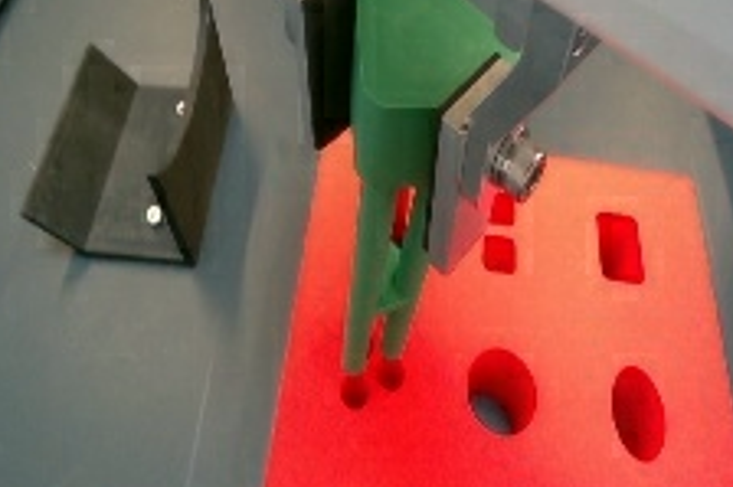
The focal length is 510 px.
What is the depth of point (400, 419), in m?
0.255
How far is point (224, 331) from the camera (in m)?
0.330
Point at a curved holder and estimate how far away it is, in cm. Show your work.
Location: (129, 168)
Edge pixels: (67, 106), (220, 141)
Size in the image = sqrt((220 - 67)^2 + (141 - 106)^2) = 157 px
Actual size: about 10.9 cm
Distance from the camera = focal length * actual size / size in the image = 510 * 10.9 / 157 = 35.4 cm
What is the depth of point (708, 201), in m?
0.366
